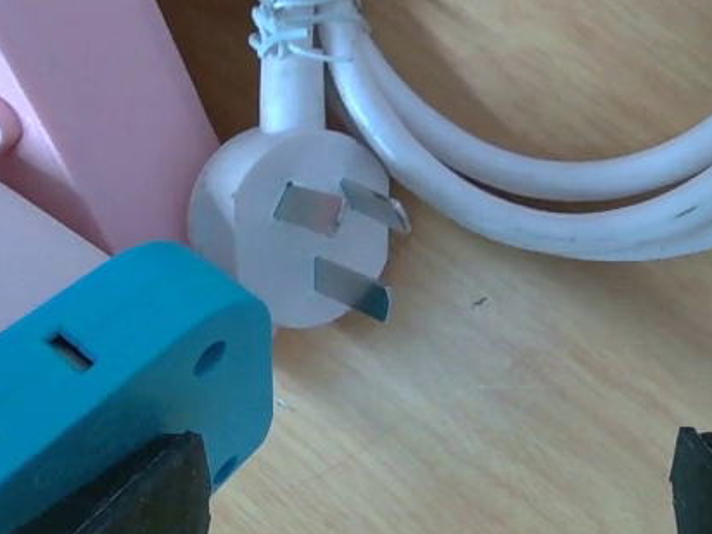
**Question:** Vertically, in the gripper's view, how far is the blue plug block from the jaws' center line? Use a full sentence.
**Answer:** In the gripper's frame, the blue plug block sits relative to its pointing line, up or down, at 2.4 cm up.

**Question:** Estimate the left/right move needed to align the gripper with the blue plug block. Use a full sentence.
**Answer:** In the left-right direction, the blue plug block is displaced from the claw by 3.4 cm to the left.

